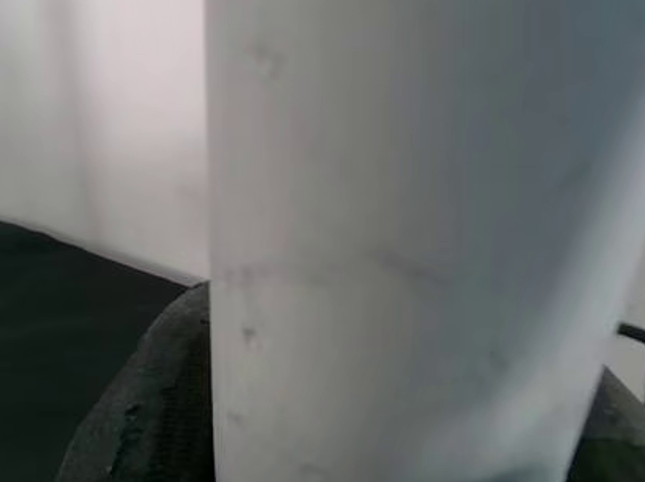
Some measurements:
**Could you check if point [164, 375] is closer to the camera than 10 cm?
A) Yes
B) No**
A

**Guess how far point [557, 226] is from the lens.
A) 2.0 cm
B) 3.3 cm
C) 5.3 cm
D) 8.7 cm**
C

**How far does point [587, 35] sit from point [633, 57] (centimetres)?**
0.5 cm.

**Find the depth of point [633, 57].
A) 0.7 cm
B) 1.4 cm
C) 2.6 cm
D) 4.9 cm**
D

**How far is point [508, 244] from me, looking through this camera?
A) 5.3 cm
B) 3.6 cm**
A

**Work out how far point [418, 322] is from the camera's viewpoint.
A) 2.7 cm
B) 5.5 cm
C) 11.0 cm**
B

**Give me the range from the camera to point [587, 35].
A) 2.9 cm
B) 4.7 cm
C) 7.8 cm
D) 12.8 cm**
B

